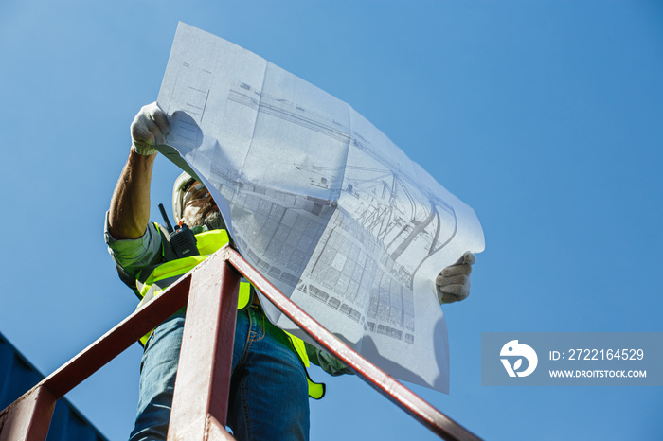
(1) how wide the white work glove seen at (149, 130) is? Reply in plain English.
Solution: The span of the white work glove seen at (149, 130) from edge to edge is 0.09 metres.
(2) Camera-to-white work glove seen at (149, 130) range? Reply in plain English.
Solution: The white work glove seen at (149, 130) has a depth from the camera of 2.31 metres.
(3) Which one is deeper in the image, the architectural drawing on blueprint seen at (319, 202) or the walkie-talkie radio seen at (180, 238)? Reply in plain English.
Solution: Of the walkie-talkie radio seen at (180, 238) and the architectural drawing on blueprint seen at (319, 202), the one sitting further away is the walkie-talkie radio.
